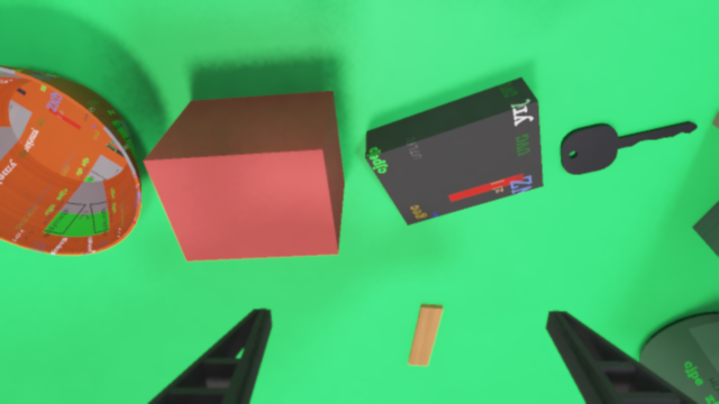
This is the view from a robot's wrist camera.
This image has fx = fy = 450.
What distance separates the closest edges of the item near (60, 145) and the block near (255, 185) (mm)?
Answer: ~15 millimeters
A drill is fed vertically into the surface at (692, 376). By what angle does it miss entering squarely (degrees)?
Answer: ~90°
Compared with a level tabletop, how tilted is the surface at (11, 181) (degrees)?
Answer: ~60°
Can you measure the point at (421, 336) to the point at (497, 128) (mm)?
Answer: ~164 millimeters
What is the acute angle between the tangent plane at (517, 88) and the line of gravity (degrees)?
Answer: ~0°
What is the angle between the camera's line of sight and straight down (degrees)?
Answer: ~37°
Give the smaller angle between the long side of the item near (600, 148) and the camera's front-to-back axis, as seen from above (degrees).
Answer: ~72°
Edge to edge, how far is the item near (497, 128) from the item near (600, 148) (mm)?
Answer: ~10 millimeters
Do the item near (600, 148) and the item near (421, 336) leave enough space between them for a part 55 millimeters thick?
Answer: yes
